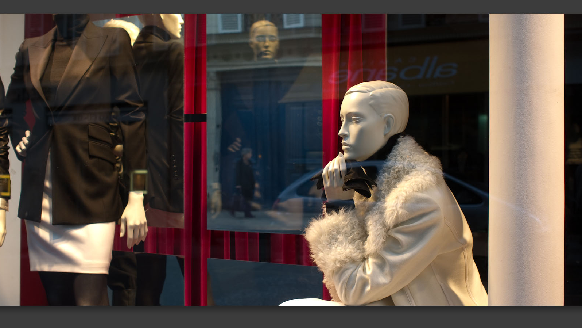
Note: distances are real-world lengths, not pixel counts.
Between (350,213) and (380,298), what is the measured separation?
0.47 meters

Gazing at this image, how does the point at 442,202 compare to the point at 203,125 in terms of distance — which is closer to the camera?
the point at 442,202

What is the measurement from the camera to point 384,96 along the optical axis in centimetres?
245

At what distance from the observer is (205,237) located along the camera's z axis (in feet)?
9.75

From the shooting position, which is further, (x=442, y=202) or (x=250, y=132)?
(x=250, y=132)

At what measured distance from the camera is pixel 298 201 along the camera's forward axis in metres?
2.88

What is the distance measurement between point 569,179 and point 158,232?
2440mm

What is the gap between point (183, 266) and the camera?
299 cm

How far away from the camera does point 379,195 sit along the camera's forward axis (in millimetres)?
2454

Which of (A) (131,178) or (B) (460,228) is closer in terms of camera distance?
(B) (460,228)

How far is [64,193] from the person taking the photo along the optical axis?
295cm

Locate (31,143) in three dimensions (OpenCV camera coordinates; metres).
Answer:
(-1.64, -0.13, 2.95)

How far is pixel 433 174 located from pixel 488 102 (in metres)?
0.63

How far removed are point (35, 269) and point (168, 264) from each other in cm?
87

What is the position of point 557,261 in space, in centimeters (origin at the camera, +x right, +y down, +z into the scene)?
(147, 54, 268)

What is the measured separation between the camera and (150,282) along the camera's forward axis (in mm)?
2993

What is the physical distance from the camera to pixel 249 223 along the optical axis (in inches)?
115

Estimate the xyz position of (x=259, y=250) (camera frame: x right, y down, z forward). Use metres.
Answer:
(-0.20, 0.53, 2.93)

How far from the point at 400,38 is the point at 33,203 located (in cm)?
248

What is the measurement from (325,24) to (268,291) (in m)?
1.66

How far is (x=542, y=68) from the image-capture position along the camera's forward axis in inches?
102
